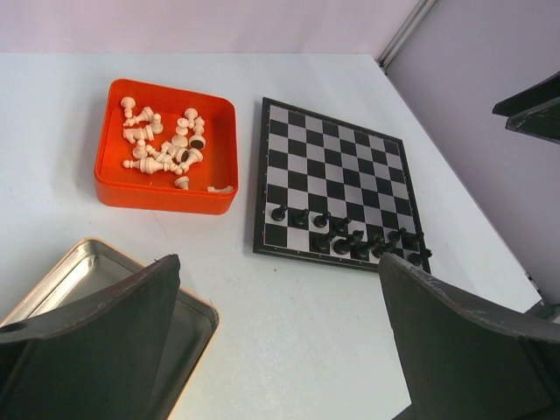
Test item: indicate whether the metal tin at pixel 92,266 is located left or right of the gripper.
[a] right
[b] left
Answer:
b
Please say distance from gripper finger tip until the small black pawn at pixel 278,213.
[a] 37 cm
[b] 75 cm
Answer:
a
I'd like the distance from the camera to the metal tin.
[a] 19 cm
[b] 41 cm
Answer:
b
